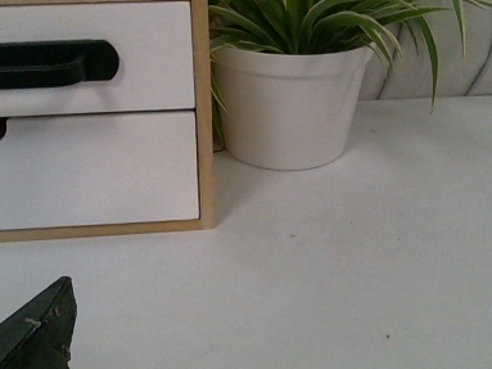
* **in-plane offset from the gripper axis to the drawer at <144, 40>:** left 71 mm / down 28 mm
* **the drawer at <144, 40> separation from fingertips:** 289 mm
